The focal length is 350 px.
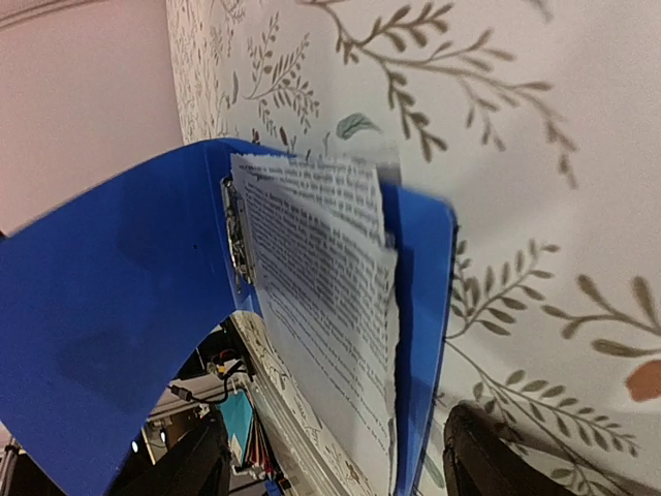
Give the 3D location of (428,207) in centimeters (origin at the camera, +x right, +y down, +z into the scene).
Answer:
(2.3, -0.9, 8.3)

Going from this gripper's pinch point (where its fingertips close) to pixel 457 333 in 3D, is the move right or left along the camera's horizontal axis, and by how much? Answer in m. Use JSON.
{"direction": "right", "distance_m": 0.031}

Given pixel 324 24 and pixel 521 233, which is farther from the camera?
pixel 324 24

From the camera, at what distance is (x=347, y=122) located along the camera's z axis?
0.347ft

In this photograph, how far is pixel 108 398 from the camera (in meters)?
0.14

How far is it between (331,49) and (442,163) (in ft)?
0.19

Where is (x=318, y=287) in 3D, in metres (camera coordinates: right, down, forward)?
(-0.006, 0.018, 0.151)

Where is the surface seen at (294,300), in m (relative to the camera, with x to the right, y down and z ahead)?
(-0.020, 0.029, 0.187)

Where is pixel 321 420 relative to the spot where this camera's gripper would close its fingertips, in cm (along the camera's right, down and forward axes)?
(-0.9, 7.2, 14.0)

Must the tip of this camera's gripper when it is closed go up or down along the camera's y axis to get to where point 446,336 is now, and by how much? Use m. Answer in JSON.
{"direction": "up", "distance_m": 0.028}

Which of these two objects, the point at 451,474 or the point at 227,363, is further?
the point at 227,363

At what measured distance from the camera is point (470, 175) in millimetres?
69

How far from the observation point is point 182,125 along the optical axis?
2.100 ft

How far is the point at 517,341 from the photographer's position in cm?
6.7

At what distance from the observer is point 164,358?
0.612ft

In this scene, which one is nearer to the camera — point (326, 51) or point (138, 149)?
point (326, 51)

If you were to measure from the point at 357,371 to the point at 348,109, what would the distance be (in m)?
0.10

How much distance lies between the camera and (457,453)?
0.08 metres

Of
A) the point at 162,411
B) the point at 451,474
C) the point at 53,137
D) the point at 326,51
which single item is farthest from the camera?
the point at 162,411

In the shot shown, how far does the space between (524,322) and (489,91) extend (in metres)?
0.05

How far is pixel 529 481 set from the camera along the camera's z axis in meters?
0.05

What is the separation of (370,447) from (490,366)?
11.3 centimetres

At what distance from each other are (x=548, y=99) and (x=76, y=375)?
193mm

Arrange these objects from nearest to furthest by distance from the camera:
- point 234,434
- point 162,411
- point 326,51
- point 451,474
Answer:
point 451,474 < point 326,51 < point 162,411 < point 234,434

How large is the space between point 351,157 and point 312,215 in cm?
3.3

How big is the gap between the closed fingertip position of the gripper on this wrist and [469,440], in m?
0.04

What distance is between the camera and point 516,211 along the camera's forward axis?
2.39 inches
